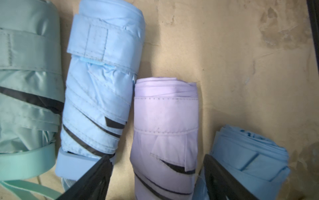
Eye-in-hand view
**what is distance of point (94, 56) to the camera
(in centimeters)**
Roughly 9.1 cm

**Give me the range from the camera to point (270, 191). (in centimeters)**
Roughly 10.6 cm

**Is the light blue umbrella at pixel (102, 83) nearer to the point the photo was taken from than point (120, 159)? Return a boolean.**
True

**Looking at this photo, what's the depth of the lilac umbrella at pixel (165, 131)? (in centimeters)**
Roughly 9.4 cm

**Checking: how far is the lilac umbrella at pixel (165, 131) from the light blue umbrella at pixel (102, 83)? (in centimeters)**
Roughly 6.5 cm

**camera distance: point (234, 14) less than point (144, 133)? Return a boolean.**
False

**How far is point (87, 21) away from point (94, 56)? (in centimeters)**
Roughly 2.6 cm

